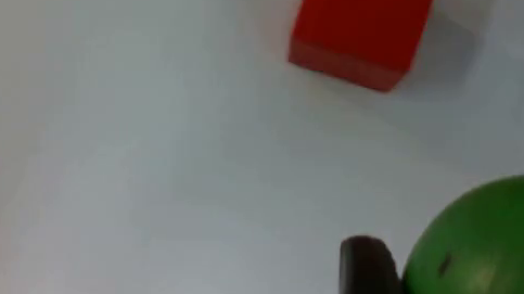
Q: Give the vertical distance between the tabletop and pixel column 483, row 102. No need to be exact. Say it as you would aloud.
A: Zero centimetres.
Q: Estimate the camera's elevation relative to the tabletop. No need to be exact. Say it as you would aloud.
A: Thirty centimetres.
